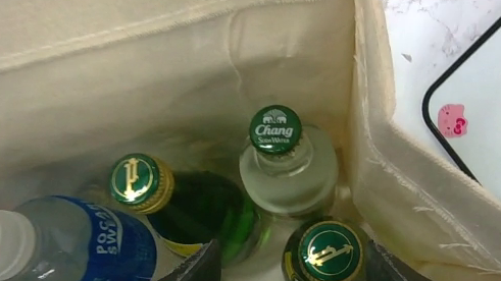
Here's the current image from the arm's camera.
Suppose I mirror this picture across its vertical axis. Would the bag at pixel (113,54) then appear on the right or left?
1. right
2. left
1. right
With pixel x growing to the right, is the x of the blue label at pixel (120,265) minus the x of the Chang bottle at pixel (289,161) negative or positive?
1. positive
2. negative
2. negative
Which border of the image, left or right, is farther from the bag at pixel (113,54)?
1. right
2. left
1. right
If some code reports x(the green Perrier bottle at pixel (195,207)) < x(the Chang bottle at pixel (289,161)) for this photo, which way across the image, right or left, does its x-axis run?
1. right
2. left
1. right
